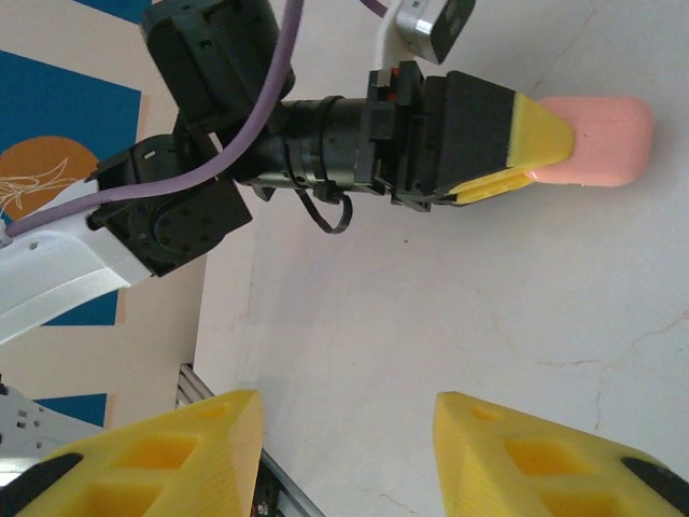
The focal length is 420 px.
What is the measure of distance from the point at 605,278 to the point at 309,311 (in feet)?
1.002

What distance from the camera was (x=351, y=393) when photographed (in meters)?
0.402

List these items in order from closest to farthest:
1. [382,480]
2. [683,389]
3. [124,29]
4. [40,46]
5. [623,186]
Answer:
[683,389], [623,186], [382,480], [40,46], [124,29]

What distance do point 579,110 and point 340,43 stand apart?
1.105 feet

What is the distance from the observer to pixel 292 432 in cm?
48.1

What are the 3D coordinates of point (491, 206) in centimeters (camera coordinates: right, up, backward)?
(10.5, 3.7, -29.8)

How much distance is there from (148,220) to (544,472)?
23.4cm

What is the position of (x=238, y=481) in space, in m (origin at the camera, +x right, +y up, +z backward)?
(-0.019, -0.041, -0.076)

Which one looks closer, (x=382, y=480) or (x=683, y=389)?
(x=683, y=389)

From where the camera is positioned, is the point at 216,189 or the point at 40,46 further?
the point at 40,46

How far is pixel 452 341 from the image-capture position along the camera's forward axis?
31.4 centimetres

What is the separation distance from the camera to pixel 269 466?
51.3 cm

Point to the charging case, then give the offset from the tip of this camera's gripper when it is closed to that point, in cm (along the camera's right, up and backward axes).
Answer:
[603,140], offset (12.3, 9.0, -10.6)

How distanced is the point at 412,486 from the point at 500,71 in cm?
32.1

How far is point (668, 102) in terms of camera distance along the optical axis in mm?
218

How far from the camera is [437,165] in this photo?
0.711 feet

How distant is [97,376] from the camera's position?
0.734 meters

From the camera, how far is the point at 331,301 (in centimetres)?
44.3
